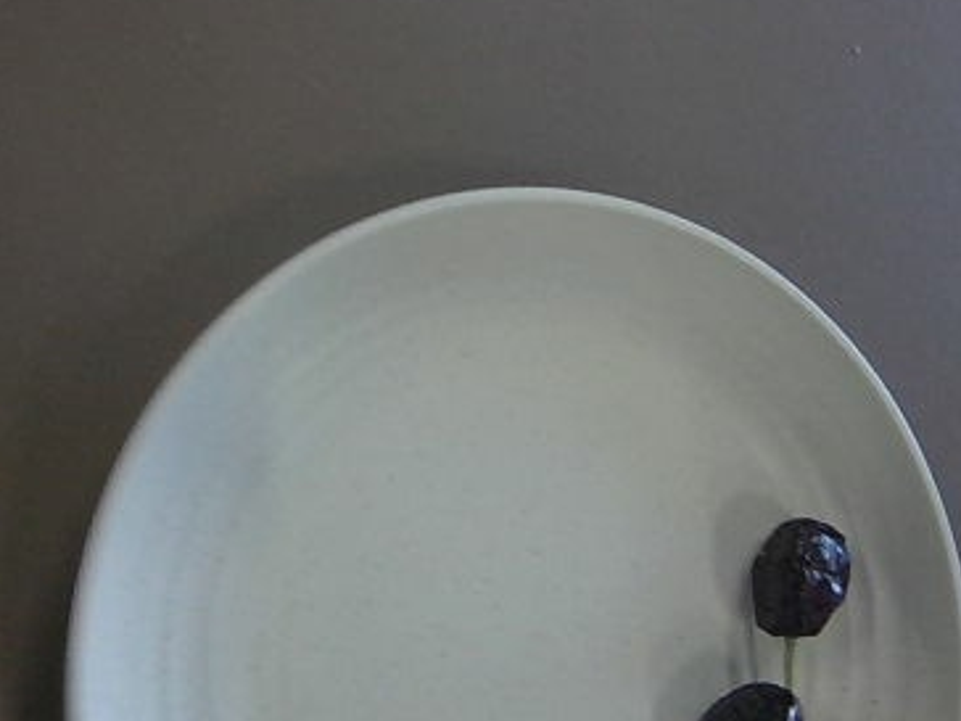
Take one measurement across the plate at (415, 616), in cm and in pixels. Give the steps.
Real size ≈ 18.8 cm
Edges: (93, 529), (946, 529)
Apparent size = 946 - 93 = 853 px
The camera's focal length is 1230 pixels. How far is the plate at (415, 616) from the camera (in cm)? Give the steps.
Distance from the camera = focal length × real size / apparent size = 1230 × 18.8 / 853 = 27.1 cm
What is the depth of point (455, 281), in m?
0.269
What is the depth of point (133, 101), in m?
0.254
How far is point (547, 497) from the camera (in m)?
0.273
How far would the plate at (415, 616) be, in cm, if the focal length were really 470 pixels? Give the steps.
Distance from the camera = focal length × real size / apparent size = 470 × 18.8 / 853 = 10.4 cm
